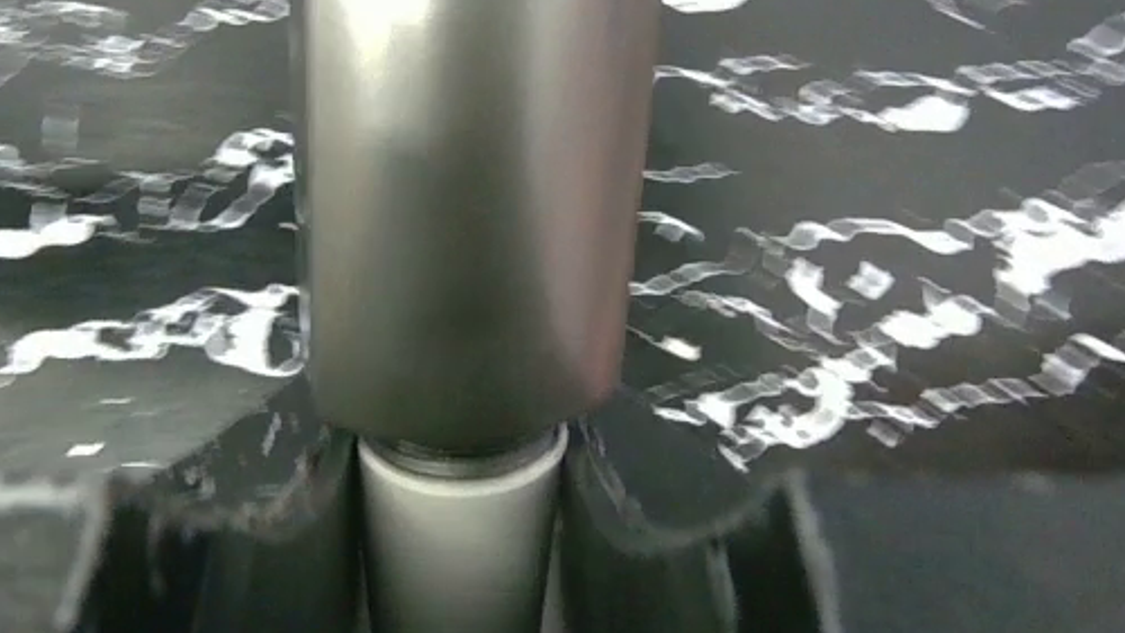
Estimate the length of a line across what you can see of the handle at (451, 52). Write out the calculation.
Actual size ≈ 3.1 cm
Endpoints: (296, 48), (654, 58)
Apparent size = √((654 − 296)² + (58 − 48)²) = 358 px
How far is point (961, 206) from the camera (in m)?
0.294
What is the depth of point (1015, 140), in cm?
30.3
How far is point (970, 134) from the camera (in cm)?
30.2
